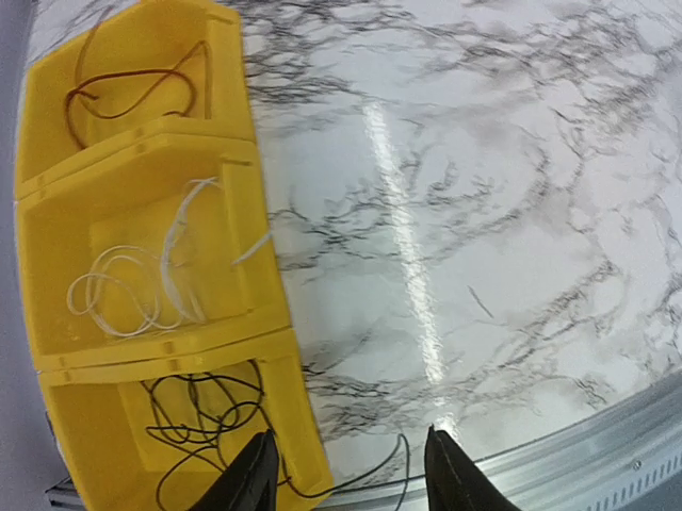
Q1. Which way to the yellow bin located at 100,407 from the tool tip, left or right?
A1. left

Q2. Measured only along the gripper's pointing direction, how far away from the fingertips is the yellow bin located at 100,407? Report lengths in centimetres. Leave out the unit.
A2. 8.6

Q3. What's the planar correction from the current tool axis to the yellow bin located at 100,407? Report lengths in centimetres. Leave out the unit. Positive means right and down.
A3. [-19.0, 10.3]

